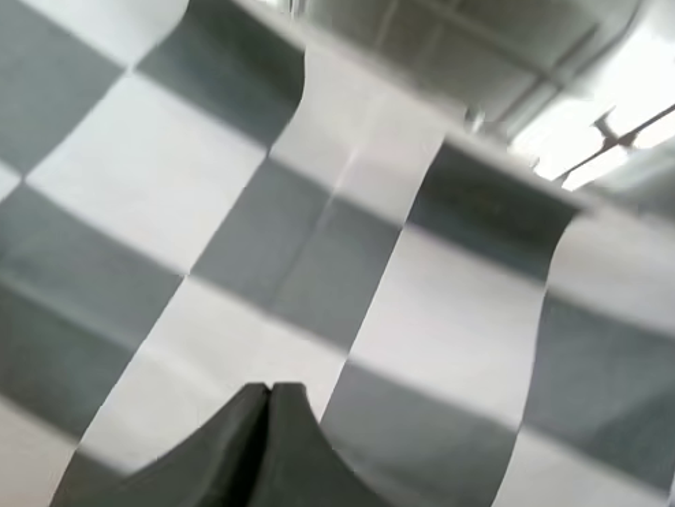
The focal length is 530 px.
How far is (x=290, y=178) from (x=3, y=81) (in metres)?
0.272

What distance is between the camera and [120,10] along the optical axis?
0.515 m

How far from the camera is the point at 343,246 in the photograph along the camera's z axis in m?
0.495

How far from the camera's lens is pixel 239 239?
48.0cm

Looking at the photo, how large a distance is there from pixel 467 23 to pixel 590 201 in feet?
5.876

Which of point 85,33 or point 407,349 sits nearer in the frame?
point 407,349

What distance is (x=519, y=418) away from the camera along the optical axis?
45.5 centimetres

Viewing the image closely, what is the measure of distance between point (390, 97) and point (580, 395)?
33.4 cm

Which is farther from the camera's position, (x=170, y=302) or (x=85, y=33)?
(x=85, y=33)

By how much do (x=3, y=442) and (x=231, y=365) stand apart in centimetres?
18.0

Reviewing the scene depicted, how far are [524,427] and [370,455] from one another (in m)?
0.138

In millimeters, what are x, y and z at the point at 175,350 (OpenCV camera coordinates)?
(-131, 79, 427)

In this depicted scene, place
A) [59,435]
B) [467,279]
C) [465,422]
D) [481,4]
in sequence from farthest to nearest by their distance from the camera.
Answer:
[481,4] → [467,279] → [465,422] → [59,435]

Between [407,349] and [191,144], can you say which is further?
[191,144]

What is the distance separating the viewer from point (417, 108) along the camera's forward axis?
0.535 meters

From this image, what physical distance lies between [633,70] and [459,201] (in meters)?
1.863

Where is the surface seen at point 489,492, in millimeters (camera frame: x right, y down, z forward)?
(126, 198, 434)

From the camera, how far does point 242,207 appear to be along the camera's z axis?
1.620ft

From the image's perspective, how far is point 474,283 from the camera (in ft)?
1.638

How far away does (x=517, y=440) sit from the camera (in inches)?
17.67

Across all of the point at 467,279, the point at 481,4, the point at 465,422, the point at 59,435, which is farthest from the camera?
the point at 481,4

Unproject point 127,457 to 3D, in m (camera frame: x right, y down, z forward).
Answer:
(-0.157, 0.152, 0.391)

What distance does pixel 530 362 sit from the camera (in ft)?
1.559
